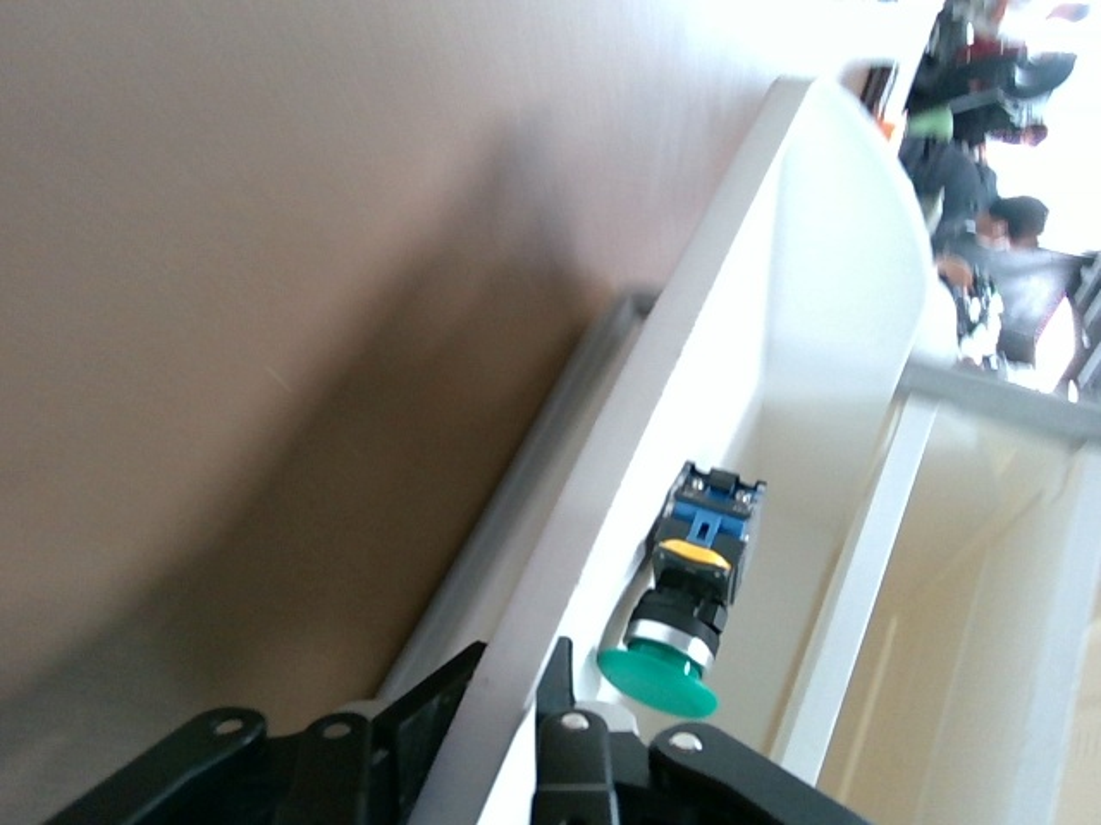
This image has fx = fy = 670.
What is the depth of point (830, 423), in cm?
31.1
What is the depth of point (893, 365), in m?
0.28
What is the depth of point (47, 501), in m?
0.13
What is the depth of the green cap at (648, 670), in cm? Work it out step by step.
Actual size: about 3.7 cm
Edges: (607, 650), (716, 705)
Size in the image = sqrt((716 - 607)^2 + (705 - 650)^2) = 122 px
Depth = focal length * actual size / size in the image = 670 * 3.7 / 122 = 20.3 cm
